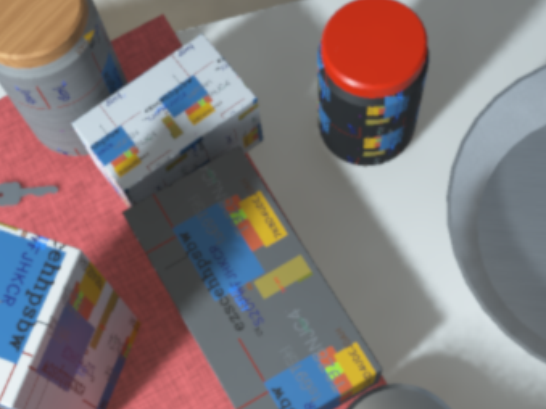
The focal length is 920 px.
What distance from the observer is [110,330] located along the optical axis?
0.584 meters

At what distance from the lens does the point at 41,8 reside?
578mm

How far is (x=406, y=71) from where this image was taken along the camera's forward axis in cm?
57.6

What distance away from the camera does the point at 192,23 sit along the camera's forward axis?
1083 millimetres

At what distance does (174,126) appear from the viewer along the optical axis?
0.627m

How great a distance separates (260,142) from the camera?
0.694m

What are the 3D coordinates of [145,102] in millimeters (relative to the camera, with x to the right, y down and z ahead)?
(-88, -70, 635)

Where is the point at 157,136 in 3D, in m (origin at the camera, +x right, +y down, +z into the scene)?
(-0.079, -0.046, 0.625)

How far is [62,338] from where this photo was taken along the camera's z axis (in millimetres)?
504

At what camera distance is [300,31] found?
0.729m

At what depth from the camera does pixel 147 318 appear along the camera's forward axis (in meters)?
0.651
